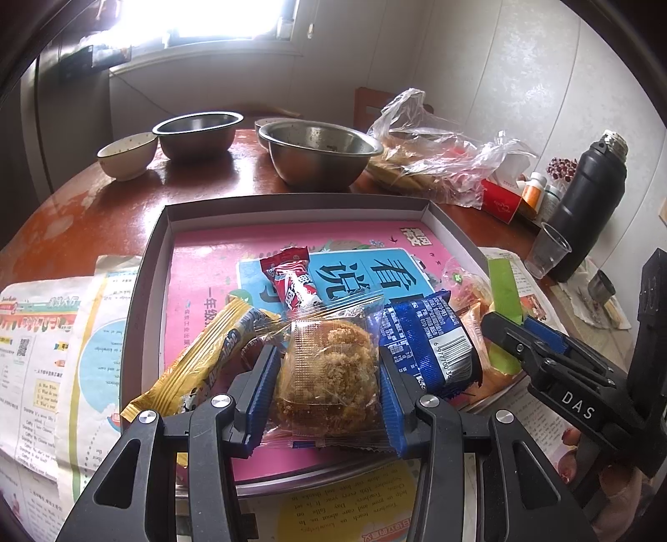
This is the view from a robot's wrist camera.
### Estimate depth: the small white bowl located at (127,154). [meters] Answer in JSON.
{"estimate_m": 0.256}

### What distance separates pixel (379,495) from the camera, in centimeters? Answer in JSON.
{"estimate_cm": 11.2}

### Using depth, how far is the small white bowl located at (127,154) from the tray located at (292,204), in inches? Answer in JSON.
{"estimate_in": 11.2}

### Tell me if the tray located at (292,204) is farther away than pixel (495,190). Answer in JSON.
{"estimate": false}

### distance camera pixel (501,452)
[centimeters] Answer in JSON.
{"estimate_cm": 4.8}

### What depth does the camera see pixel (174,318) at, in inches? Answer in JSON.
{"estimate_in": 6.1}

